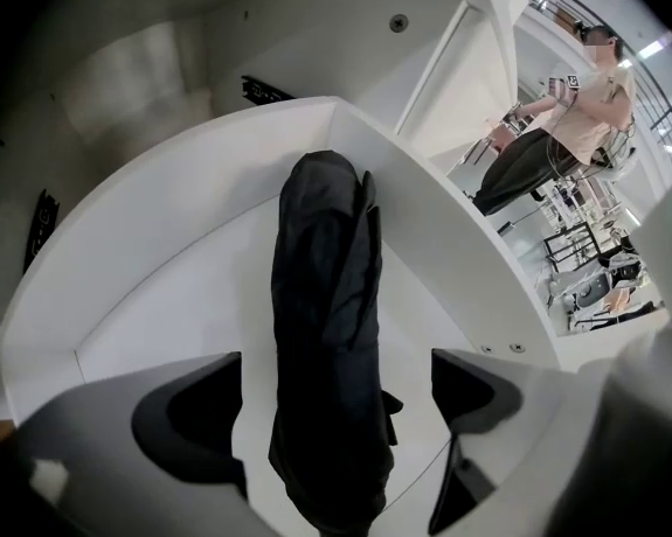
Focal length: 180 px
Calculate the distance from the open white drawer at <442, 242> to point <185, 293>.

20.2 cm

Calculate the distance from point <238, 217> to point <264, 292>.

7.5 cm

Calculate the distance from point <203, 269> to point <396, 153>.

17.0 cm

